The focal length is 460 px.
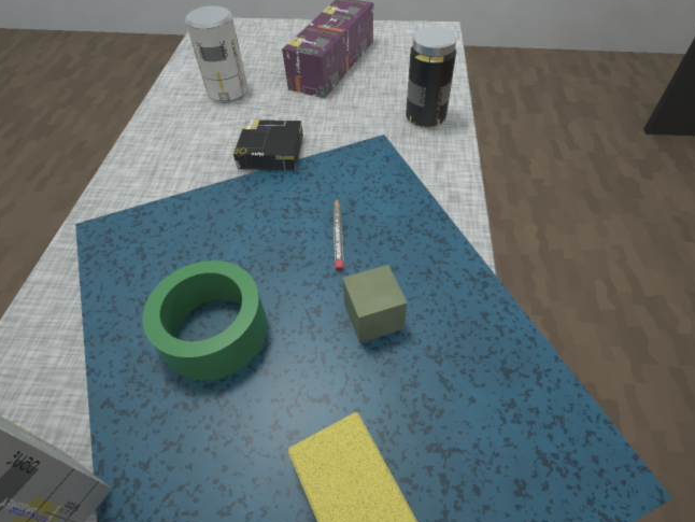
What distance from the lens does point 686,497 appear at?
115.8 centimetres

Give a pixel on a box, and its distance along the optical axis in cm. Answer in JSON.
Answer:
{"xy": [269, 145], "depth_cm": 61.1}

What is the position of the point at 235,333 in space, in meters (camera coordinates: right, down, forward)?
(-0.100, 0.064, 0.411)

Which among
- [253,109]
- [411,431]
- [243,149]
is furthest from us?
[253,109]

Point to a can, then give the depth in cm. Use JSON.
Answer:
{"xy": [217, 53], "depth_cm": 66.0}

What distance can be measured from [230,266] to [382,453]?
0.23 meters

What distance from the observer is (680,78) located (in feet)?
6.07

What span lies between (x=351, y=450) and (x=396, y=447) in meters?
0.05

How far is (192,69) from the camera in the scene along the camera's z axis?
2.601ft

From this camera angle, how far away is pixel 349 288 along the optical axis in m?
0.44

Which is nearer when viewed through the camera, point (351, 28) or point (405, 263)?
point (405, 263)

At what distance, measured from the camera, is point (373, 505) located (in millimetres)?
335

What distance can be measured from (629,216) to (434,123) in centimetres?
147.5

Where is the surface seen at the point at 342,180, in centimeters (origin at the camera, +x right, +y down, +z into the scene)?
(-0.6, -10.7, 60.4)

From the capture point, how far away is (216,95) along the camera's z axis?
713 millimetres

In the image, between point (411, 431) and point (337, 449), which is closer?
point (337, 449)

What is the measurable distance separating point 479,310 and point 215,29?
0.52 meters

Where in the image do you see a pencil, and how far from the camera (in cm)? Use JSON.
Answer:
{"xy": [338, 237], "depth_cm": 52.9}

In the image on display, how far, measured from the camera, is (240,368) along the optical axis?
17.38 inches

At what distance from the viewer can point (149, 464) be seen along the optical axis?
391 mm
